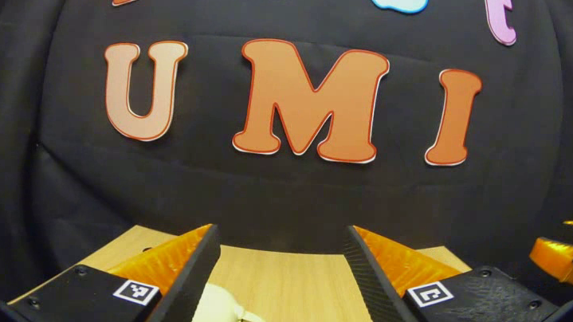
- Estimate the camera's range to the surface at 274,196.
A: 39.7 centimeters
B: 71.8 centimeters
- B
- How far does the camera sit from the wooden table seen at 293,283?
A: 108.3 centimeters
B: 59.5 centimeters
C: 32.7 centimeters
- B
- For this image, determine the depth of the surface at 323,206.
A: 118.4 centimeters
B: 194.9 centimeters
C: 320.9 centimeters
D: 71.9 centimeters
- D
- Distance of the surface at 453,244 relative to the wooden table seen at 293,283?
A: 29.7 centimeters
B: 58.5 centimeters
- B
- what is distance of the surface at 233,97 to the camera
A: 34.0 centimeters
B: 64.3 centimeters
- B
